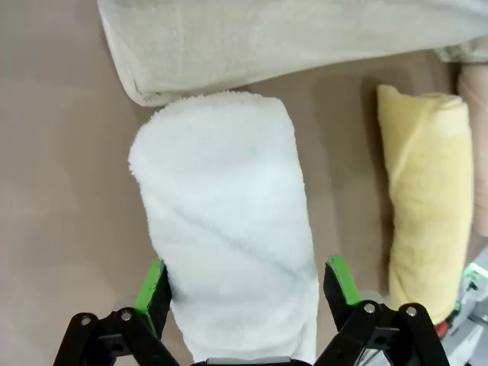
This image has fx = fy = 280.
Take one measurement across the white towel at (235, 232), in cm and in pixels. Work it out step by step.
Actual size ≈ 7.5 cm
Edges: (154, 248), (308, 219)
Size in pixels = √((308 − 154)² + (248 − 219)²) = 157 px
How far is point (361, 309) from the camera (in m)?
0.092
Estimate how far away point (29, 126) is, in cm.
13.8
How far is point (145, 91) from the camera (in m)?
0.141
